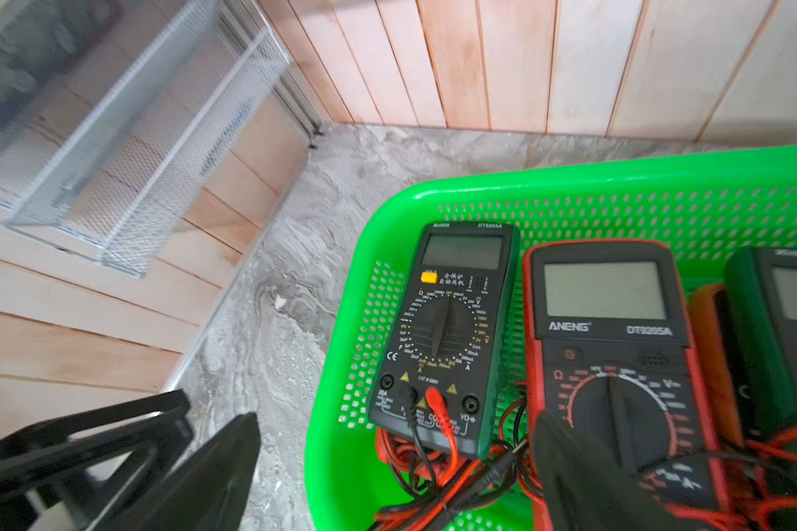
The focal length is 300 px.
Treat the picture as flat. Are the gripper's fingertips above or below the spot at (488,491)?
above
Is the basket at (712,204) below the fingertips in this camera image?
no
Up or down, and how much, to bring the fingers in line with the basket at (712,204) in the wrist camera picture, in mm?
up: 32
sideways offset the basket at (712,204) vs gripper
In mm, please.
right: 208
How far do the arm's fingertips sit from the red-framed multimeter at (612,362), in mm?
146
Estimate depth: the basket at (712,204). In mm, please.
197
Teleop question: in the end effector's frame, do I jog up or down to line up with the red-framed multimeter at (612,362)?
down
